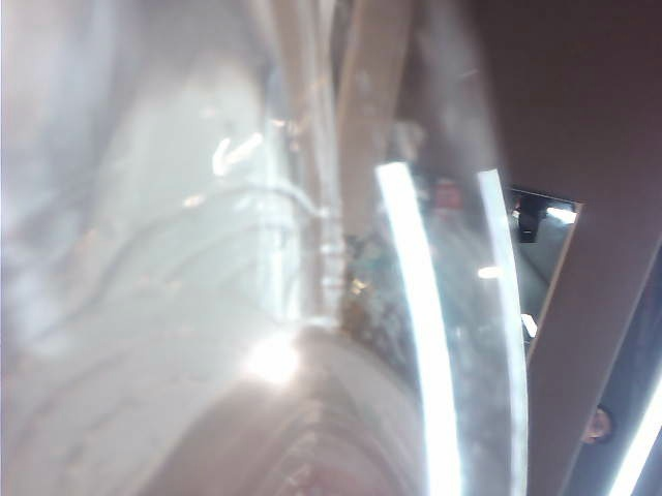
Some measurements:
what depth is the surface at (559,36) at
about 48 centimeters
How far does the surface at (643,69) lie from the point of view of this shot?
about 46 centimeters
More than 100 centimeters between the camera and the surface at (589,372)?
no
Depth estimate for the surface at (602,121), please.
about 48 centimeters
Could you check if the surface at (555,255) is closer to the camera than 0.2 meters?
no
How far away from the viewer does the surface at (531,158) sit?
about 50 centimeters
